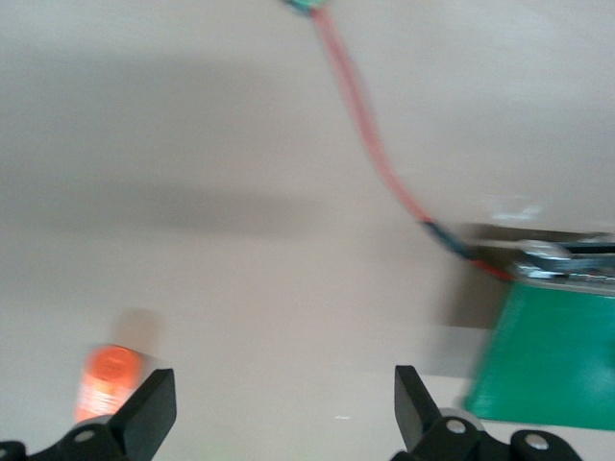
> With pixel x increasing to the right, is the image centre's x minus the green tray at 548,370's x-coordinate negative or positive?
negative
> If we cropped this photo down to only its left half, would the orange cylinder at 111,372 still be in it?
yes
